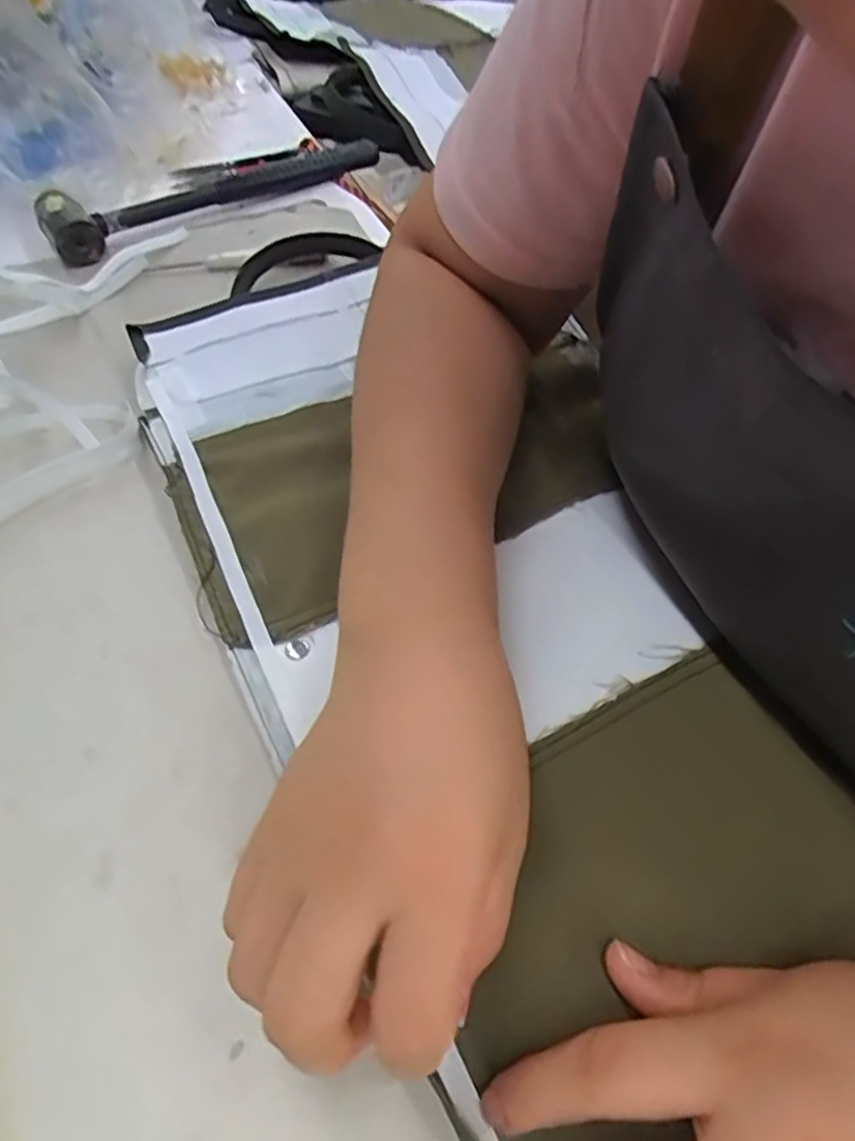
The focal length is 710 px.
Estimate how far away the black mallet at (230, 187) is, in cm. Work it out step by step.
Opposite edges: (35, 218), (373, 164)
Physical size: about 24.1 cm
Apparent size = sqrt((373 - 35)^2 + (218 - 164)^2) = 342 px
Depth = focal length * physical size / apparent size = 710 * 24.1 / 342 = 50.0 cm
